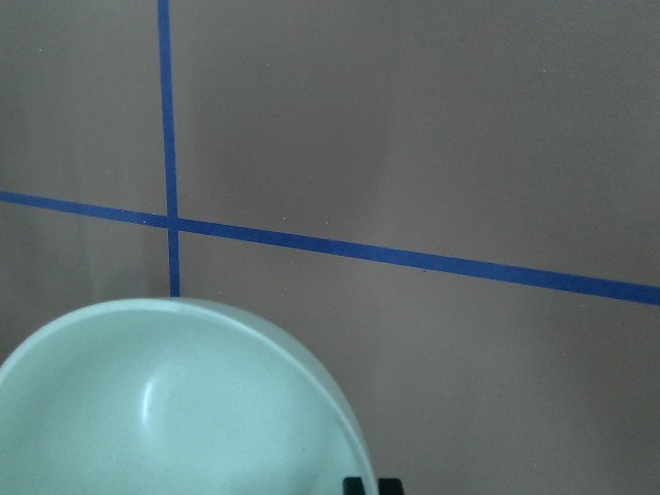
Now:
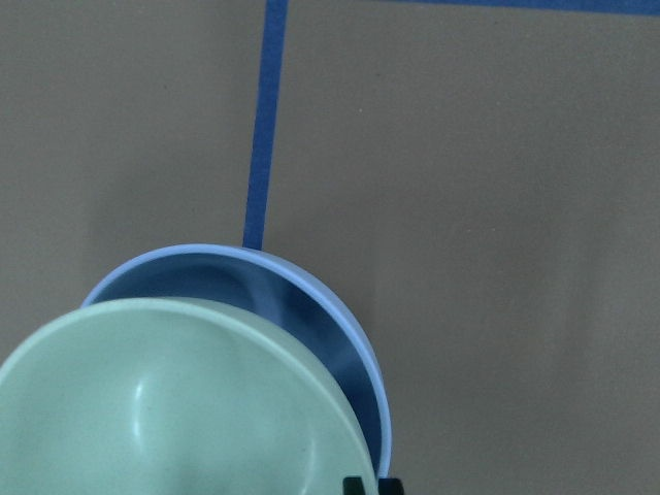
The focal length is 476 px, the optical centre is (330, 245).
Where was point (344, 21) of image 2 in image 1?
[205, 245]
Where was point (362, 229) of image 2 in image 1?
hidden
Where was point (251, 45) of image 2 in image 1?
[163, 254]
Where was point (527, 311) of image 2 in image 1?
hidden
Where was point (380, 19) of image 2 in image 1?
[221, 246]
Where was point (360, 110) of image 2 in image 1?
[218, 292]
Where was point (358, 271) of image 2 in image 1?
hidden
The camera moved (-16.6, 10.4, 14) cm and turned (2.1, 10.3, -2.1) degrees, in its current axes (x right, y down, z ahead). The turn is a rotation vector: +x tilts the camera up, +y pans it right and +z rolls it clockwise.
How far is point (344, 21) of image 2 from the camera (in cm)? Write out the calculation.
Match in image 1: (205, 245)
Lens distortion: small
Without the rotation = (205, 245) rotated by (-2.1, -10.3, 2.1) degrees = (108, 257)
Shift in x = 108 - 344 = -236 px
Pixels from centre = 108 - 330 = -222 px
Depth = (focal length × move right - pixels from centre × move ahead) / shift = (476 × (-16.6) - (-222) × 14) / (-236) = (-7901.6 - (-3108)) / (-236) = -4793.6 / (-236) = 20.3 cm
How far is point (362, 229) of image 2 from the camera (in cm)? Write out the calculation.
Match in image 1: hidden, so can't triangulate
Depth by eye ≈ 21.4 cm
